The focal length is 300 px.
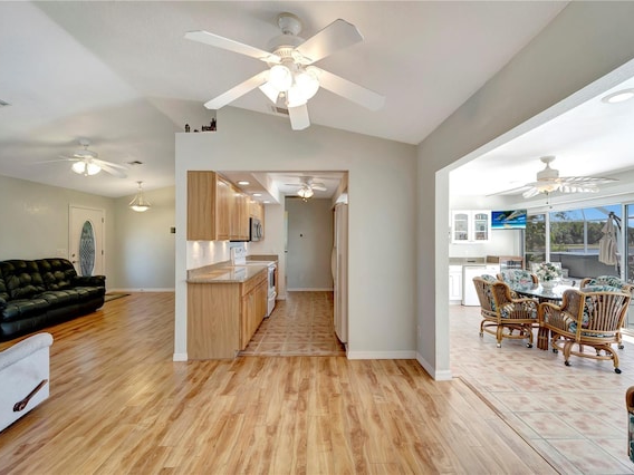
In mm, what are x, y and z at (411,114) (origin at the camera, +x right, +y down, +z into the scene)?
(885, -1159, 2839)

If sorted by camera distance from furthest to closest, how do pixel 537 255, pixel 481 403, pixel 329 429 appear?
pixel 537 255 → pixel 481 403 → pixel 329 429

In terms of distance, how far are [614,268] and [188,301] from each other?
6.78 metres

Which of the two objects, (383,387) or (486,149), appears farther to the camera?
(383,387)

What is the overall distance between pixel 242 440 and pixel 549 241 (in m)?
7.11

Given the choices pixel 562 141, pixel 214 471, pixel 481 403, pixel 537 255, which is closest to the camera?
pixel 214 471

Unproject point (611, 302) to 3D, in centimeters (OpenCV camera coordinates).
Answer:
(317, 70, 326)

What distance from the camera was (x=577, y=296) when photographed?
336cm

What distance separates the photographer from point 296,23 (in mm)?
1799

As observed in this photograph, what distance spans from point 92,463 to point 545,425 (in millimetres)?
3244

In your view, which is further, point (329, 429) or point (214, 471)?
point (329, 429)

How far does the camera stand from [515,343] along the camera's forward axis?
4222 mm

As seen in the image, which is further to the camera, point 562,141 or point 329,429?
point 562,141

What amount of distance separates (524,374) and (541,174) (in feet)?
8.71

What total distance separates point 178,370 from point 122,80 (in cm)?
319

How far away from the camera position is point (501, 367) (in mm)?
3421

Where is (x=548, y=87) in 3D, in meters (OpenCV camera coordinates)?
(1.23, -0.79, 1.60)

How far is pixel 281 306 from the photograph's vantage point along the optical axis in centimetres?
638

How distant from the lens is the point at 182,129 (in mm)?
4644

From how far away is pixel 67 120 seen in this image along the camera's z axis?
3.91 metres

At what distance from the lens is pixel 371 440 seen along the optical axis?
7.05ft

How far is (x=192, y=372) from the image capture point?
324cm

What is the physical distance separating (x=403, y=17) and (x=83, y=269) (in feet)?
27.5
